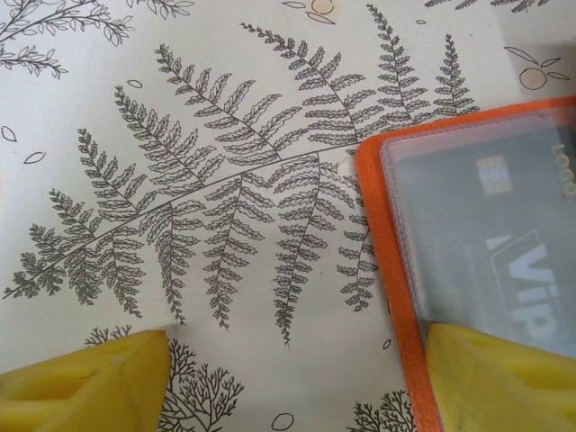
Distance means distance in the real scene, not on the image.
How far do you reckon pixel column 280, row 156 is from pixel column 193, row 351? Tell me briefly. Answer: Straight line: 6.3 centimetres.
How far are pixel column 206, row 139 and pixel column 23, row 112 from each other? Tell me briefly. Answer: Looks like 6.1 centimetres.
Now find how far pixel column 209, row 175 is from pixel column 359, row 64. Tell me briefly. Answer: About 6.1 centimetres, straight-line.
